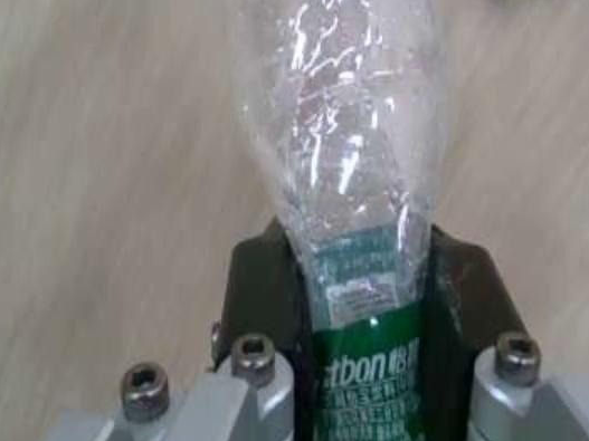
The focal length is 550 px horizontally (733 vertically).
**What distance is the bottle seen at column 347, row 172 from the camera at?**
113 millimeters

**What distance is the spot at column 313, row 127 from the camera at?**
116 millimeters

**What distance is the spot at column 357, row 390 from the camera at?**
108 millimeters

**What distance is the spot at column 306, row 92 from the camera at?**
118 millimeters

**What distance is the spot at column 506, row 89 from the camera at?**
349 millimeters

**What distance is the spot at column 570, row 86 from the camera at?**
364 millimeters

